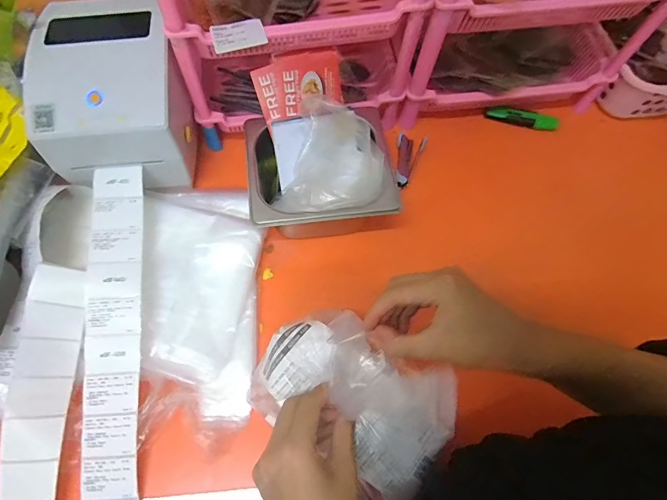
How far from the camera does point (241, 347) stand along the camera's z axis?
45.5cm

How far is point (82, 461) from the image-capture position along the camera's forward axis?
1.279 feet

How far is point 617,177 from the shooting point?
0.716m

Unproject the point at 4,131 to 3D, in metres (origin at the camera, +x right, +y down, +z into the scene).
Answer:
(-0.400, -0.144, 0.430)

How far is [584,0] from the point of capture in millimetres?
461

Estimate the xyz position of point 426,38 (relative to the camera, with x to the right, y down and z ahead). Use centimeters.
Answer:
(11.1, -25.8, 49.2)

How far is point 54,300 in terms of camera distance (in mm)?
414

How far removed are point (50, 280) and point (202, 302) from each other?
17.2 centimetres

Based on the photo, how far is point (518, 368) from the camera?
0.315m

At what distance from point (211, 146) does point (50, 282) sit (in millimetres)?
297

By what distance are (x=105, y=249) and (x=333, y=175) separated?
11.44 inches

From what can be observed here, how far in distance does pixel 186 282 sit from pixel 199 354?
0.303ft

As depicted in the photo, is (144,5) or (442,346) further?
(144,5)

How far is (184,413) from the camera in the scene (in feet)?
1.379

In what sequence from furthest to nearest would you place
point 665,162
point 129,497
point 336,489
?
point 665,162 → point 129,497 → point 336,489

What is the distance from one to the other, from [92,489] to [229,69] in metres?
0.605

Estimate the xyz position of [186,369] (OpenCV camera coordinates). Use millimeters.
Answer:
(-170, 138, 431)

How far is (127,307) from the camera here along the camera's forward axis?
427mm

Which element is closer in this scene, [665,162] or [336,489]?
[336,489]

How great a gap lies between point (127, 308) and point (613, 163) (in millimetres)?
776

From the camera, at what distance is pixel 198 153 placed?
1.876 feet

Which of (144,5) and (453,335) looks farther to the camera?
(144,5)

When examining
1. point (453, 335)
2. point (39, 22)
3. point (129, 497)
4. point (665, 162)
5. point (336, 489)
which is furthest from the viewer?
point (665, 162)
